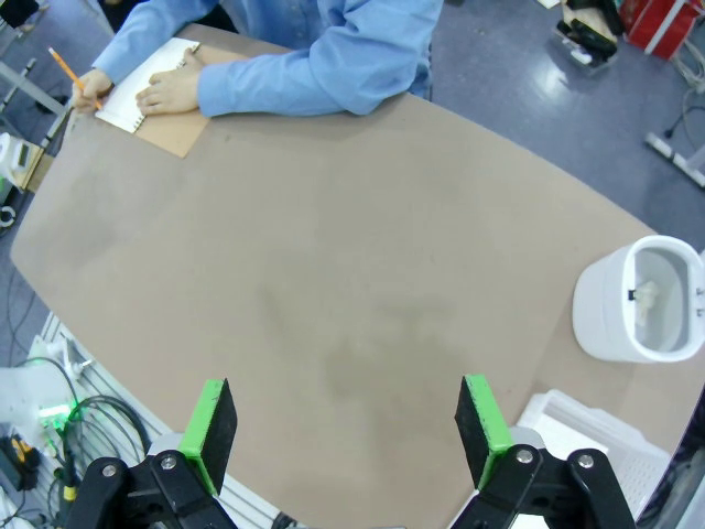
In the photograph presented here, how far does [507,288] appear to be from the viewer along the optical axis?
19.12 inches

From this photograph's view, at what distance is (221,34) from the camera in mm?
622

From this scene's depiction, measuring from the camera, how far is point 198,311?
0.531 m

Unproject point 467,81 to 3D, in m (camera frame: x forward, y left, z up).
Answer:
(1.528, -0.486, 0.823)

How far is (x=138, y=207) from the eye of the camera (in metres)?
0.576

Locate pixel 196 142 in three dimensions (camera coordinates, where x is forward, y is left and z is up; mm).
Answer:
(582, 251, 209)

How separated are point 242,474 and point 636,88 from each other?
7.001 ft

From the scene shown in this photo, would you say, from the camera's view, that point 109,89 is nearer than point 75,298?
No

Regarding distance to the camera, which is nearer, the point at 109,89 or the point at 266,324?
the point at 266,324

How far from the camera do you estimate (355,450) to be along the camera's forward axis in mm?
473

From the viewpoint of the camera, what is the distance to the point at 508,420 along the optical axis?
17.93 inches

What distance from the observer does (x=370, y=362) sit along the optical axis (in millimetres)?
491

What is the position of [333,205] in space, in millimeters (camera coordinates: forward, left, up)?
(533, 28, 92)

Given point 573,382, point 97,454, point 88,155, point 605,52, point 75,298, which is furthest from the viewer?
point 605,52

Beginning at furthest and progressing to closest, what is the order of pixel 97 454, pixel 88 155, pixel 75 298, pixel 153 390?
pixel 97 454 → pixel 88 155 → pixel 75 298 → pixel 153 390

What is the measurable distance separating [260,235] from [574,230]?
0.433 meters

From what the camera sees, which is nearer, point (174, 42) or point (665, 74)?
point (174, 42)

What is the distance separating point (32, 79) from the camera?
1850mm

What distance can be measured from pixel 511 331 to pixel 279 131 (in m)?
0.431

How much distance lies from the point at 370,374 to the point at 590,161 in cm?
144.8

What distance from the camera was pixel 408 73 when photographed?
512 millimetres

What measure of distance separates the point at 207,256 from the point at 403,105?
14.11 inches

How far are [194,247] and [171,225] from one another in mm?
58
